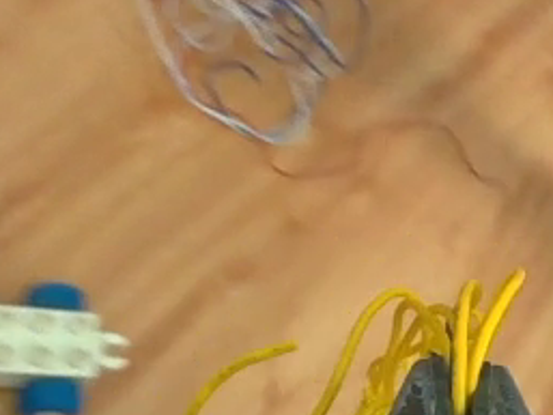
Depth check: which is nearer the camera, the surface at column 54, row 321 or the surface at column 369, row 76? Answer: surface at column 54, row 321
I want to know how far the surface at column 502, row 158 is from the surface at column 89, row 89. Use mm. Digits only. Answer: 284
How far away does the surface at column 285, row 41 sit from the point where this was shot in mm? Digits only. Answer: 631
